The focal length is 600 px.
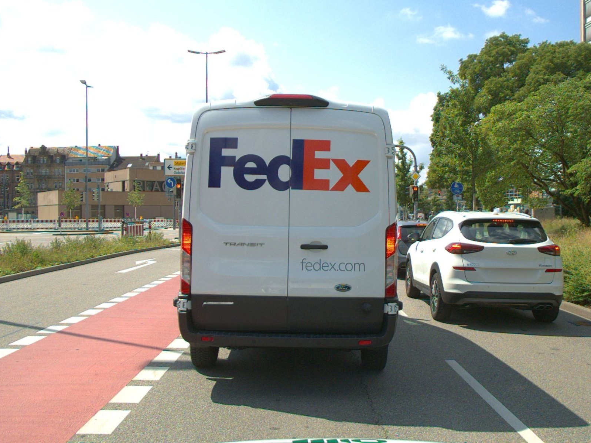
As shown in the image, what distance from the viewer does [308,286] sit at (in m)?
5.07

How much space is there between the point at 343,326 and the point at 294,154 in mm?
1484

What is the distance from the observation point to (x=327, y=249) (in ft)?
16.8

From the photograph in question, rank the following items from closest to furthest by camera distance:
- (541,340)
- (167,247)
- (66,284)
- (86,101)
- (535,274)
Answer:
(541,340), (535,274), (66,284), (167,247), (86,101)

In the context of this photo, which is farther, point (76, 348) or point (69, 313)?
point (69, 313)

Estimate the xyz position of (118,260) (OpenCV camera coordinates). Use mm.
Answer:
(-5784, 1217, 19641)

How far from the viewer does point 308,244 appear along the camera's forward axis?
16.9 ft

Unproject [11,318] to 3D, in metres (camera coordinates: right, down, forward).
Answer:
(-4.18, 1.35, 8.86)

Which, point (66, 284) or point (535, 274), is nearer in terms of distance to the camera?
point (535, 274)

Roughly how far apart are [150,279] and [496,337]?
8.98 metres

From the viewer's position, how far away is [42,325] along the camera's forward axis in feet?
27.4

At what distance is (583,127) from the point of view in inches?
1162

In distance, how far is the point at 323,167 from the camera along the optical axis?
205 inches

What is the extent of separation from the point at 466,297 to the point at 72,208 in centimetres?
6629

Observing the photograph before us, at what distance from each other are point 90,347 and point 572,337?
20.1 feet

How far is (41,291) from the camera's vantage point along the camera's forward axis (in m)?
11.9

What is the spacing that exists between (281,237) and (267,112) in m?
1.05

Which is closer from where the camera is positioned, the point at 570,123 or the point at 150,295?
the point at 150,295

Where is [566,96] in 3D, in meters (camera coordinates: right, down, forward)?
(13.39, -5.91, 29.19)

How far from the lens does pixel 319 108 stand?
5235 millimetres

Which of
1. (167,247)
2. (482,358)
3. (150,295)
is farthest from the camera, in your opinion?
(167,247)

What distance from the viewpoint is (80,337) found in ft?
24.8

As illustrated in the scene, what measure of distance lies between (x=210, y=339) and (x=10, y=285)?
914 centimetres
